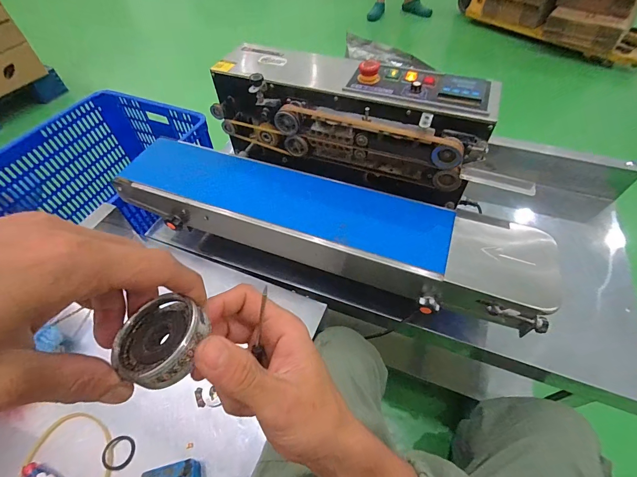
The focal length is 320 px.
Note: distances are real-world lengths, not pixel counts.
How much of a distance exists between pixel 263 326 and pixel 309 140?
19.07 inches

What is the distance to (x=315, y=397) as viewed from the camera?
0.639ft

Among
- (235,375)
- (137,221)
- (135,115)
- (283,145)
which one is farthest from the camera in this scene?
(135,115)

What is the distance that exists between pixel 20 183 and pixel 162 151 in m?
0.54

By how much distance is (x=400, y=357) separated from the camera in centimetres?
119.4

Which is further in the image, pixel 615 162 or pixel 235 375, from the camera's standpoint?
pixel 615 162

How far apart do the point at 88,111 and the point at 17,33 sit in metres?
1.47

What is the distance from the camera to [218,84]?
0.66m

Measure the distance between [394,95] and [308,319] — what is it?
1.413ft

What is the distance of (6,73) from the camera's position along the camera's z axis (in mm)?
1755

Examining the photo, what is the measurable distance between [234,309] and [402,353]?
111.9 cm

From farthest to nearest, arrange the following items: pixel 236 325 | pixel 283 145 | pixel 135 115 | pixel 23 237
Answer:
1. pixel 135 115
2. pixel 283 145
3. pixel 236 325
4. pixel 23 237

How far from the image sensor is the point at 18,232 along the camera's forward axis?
0.12 m

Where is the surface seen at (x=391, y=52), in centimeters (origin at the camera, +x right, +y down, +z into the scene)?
(15.2, -39.1, 66.3)

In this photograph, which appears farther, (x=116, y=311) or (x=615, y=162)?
(x=615, y=162)

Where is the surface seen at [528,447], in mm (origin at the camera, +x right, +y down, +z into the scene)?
(298, 297, 448)

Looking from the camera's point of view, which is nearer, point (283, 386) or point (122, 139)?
point (283, 386)

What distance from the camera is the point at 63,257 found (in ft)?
0.40

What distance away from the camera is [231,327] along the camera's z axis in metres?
0.22

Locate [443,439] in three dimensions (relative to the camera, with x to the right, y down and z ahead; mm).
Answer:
(343, 554, 871)

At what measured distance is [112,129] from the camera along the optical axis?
1.03 metres

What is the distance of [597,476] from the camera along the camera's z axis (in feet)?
1.36

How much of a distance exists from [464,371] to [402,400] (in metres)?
0.28
